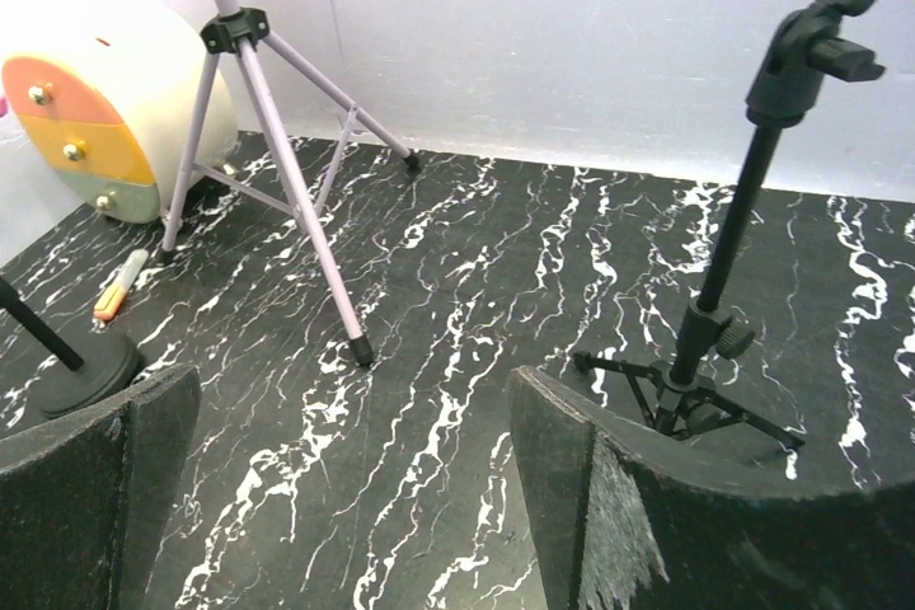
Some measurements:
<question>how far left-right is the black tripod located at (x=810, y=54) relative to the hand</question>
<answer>Right 0.169 meters</answer>
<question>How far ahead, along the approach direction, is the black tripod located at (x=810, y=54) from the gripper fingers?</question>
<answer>Roughly 0.117 meters</answer>
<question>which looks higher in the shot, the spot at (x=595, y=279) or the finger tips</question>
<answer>The spot at (x=595, y=279)</answer>
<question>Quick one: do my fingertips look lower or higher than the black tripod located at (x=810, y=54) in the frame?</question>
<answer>Lower</answer>
